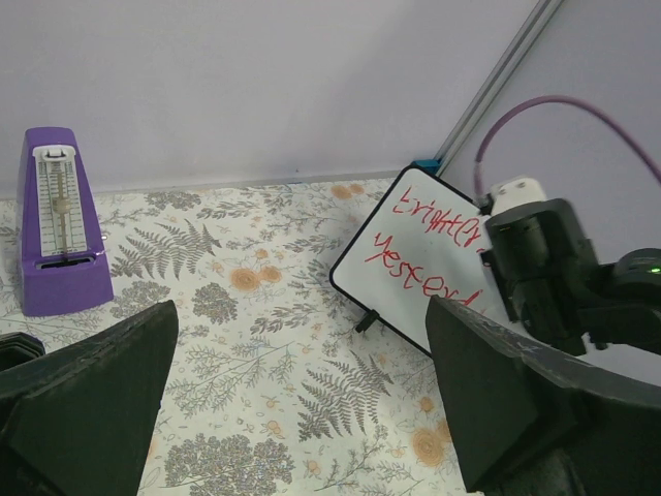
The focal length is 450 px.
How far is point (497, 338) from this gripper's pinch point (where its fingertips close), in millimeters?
65

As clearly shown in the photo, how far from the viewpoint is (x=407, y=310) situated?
61.3 centimetres

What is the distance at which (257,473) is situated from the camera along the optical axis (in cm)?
44.5

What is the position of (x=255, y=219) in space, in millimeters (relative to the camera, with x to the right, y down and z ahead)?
(-117, -44, 685)

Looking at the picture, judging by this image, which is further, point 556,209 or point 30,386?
point 556,209

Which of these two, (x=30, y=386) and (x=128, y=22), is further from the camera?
(x=128, y=22)

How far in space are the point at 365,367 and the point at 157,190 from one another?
0.393 meters

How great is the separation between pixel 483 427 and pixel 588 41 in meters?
0.832

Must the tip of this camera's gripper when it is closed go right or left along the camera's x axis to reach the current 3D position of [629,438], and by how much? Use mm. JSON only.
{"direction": "right", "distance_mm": 50}

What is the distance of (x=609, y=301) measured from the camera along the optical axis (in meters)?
0.350

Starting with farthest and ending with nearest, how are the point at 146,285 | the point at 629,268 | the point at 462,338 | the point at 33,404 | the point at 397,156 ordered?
the point at 397,156 > the point at 146,285 > the point at 629,268 > the point at 462,338 > the point at 33,404

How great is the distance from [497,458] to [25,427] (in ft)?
0.303

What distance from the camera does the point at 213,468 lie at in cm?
43.1

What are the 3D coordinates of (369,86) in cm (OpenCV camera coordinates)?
(6.1, -26.1, 72.4)

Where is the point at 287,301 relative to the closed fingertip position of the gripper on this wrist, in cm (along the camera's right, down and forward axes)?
(-4.9, 5.2, 45.6)

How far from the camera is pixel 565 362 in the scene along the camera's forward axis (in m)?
0.094

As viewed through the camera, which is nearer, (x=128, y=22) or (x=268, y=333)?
(x=128, y=22)

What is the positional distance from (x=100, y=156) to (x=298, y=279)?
0.316 m

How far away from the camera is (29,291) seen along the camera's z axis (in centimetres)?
43.5

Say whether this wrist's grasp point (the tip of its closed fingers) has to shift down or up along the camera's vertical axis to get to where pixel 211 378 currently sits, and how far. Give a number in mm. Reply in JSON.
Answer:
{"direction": "down", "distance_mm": 127}

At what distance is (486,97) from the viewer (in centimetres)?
87.8

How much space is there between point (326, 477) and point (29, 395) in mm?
461

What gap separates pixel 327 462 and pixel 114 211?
1.394ft

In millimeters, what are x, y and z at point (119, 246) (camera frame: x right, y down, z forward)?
(-274, -2, 560)

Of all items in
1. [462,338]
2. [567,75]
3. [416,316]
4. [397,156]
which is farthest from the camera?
[397,156]

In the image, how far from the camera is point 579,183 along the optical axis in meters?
0.784

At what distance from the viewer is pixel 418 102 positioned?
82.1cm
